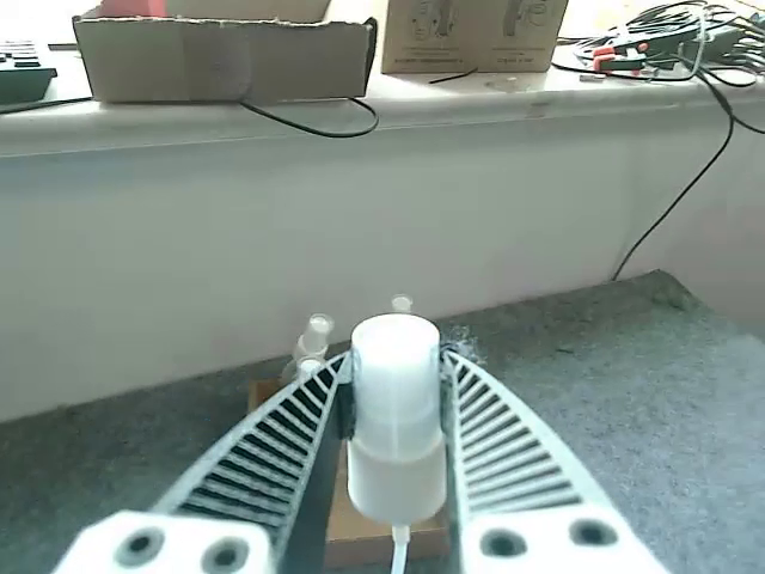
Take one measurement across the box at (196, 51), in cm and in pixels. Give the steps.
Real size ≈ 17.8 cm
Endpoints: (80, 51), (373, 51)
Size in pixels = 373 - 80 = 293 px
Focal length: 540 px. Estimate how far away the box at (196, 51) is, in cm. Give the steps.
Distance from the camera = focal length * real size / size in pixels = 540 * 17.8 / 293 = 32.8 cm
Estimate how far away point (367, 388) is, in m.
0.132
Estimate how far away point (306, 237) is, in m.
0.501
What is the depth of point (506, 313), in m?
0.655
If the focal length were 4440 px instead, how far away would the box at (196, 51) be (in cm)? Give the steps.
Distance from the camera = focal length * real size / size in pixels = 4440 * 17.8 / 293 = 269.7 cm
